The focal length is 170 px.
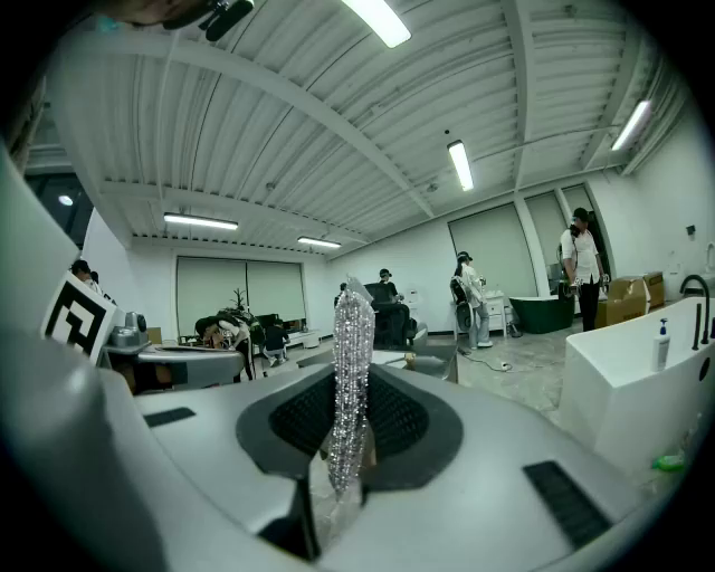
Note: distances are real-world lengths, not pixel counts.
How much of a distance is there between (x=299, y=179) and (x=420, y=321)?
3.72 metres

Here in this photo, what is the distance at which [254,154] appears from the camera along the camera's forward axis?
4.943 ft

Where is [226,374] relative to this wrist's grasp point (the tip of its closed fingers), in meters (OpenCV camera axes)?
(-0.106, 0.029, 0.009)

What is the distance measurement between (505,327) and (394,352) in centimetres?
280.6

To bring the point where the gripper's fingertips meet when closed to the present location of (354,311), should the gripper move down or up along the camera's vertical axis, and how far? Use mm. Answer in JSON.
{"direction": "up", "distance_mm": 36}

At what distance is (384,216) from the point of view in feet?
11.80

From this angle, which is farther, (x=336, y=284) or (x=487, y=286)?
(x=336, y=284)

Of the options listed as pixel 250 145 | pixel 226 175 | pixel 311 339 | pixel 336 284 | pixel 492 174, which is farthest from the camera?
pixel 336 284

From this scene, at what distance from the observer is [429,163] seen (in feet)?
6.74

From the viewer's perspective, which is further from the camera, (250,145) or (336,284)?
(336,284)

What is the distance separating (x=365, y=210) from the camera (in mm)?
3269

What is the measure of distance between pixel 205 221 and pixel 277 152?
1.52 m

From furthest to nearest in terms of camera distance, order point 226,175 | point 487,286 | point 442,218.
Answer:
point 442,218 > point 487,286 > point 226,175

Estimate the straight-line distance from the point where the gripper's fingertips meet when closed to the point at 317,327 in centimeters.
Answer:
516.3

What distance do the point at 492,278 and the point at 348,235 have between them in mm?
3365

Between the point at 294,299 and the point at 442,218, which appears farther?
the point at 294,299

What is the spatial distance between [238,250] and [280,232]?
126.9 centimetres

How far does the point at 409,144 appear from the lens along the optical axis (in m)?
1.72

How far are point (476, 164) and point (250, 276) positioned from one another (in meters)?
5.40

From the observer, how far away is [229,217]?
256.9 cm

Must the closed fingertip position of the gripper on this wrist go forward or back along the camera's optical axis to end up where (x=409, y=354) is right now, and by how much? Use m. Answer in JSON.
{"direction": "forward", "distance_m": 0.511}

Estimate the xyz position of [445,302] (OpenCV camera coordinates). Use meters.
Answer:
(2.000, 0.463, 3.481)

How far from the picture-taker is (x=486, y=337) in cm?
220.1

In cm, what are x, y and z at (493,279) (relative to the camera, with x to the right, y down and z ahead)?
(284.1, -3.2, 291.1)

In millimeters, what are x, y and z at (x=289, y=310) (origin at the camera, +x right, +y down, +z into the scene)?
(-1905, 833, 4682)

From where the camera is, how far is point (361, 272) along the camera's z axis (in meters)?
4.89

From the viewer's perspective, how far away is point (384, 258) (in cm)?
443.1
